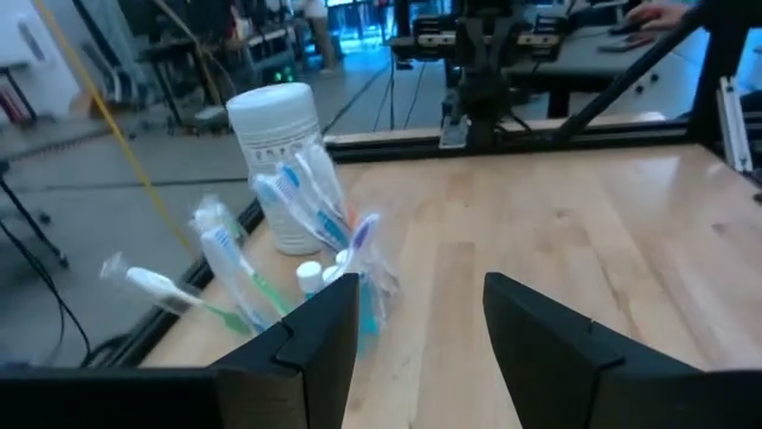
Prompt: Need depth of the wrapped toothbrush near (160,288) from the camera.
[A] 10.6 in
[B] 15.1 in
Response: [A]

